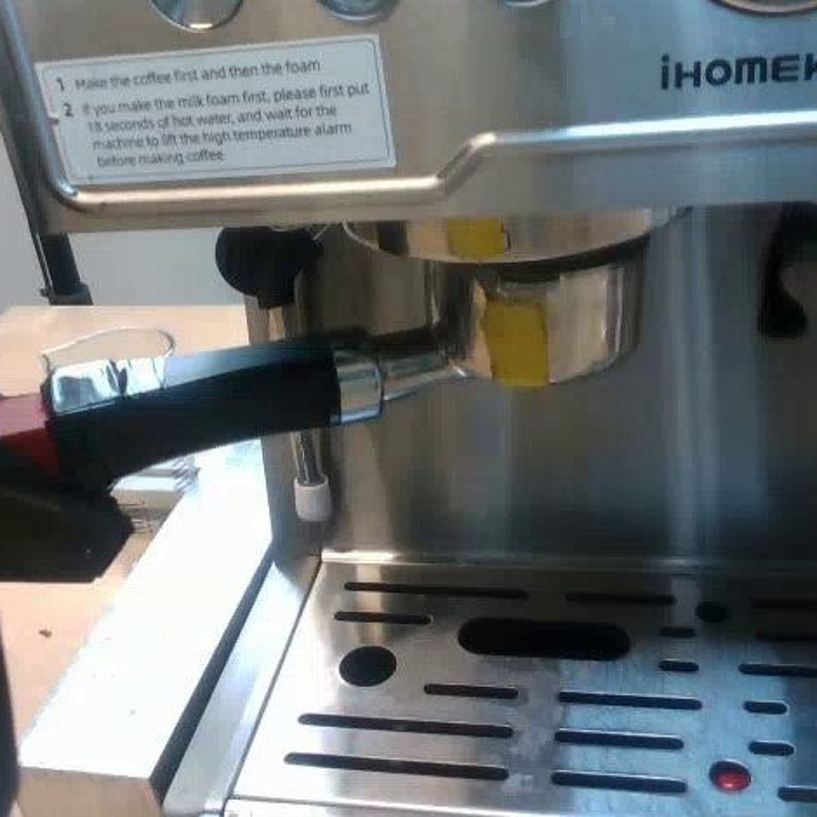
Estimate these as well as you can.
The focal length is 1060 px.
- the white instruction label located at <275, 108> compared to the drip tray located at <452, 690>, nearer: white instruction label
